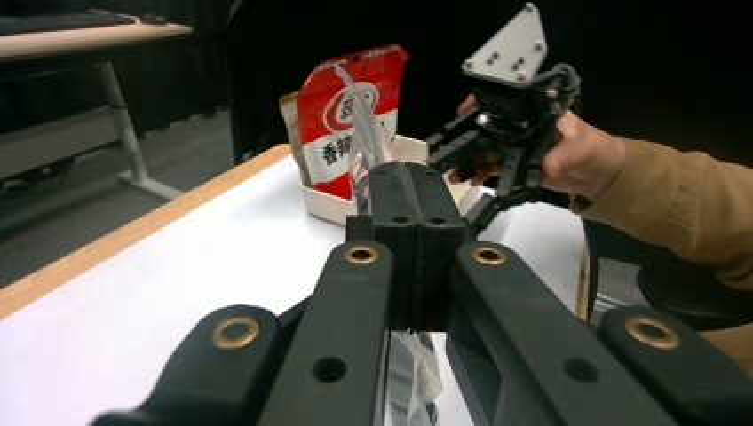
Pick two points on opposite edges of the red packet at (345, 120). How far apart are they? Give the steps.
Actual span ≈ 17.8 cm
Edge pixels: (333, 194), (356, 54)
Span in pixels = sqrt((356 - 333)^2 + (194 - 54)^2) = 142 px
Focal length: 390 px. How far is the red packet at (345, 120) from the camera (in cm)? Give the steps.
Depth = focal length * actual span / span in pixels = 390 * 17.8 / 142 = 48.9 cm
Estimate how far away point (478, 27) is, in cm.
100.5
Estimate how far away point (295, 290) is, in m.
0.428
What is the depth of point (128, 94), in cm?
210.3
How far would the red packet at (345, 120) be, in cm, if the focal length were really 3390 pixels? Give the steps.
Depth = focal length * actual span / span in pixels = 3390 * 17.8 / 142 = 424.9 cm
